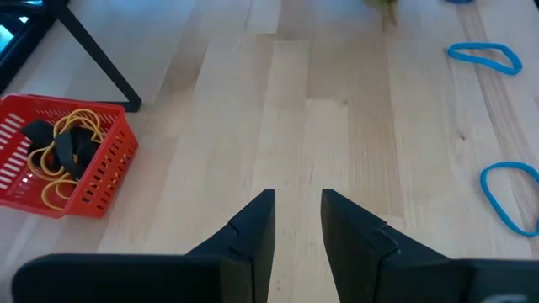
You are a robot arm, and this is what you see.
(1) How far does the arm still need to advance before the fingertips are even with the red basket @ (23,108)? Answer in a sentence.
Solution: The forward offset of the red basket from the gripper's fingertips along the tool axis is 8.0 inches.
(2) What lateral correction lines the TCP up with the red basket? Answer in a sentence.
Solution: The side-to-side move that centers the gripper on the red basket is 11.4 inches to the left.
